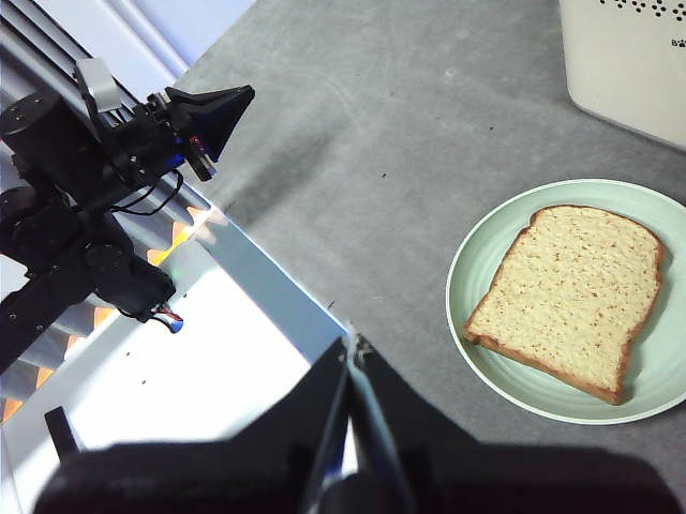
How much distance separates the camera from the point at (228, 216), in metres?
0.599 metres from the camera.
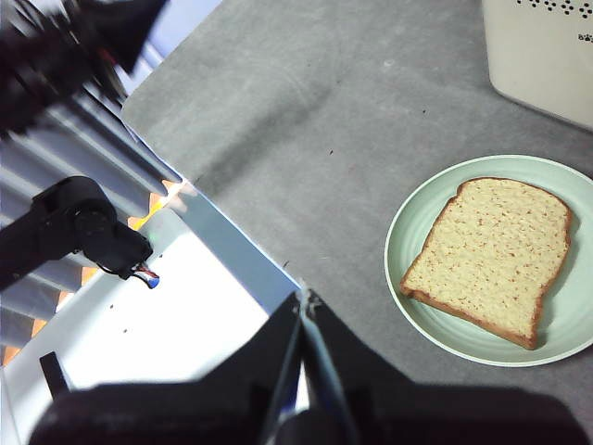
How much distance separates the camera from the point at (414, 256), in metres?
0.412 metres from the camera.
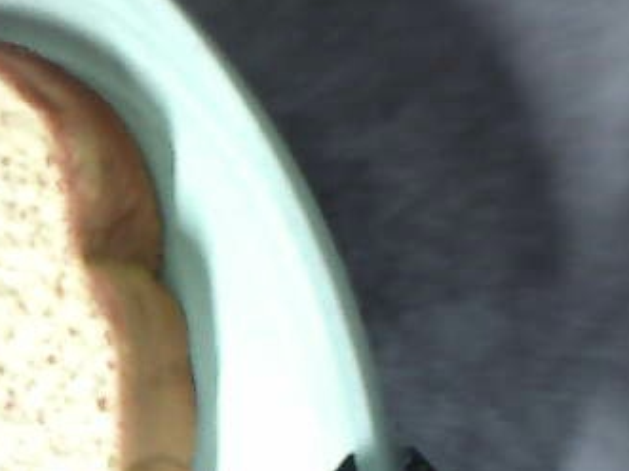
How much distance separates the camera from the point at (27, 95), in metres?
0.154 metres from the camera.
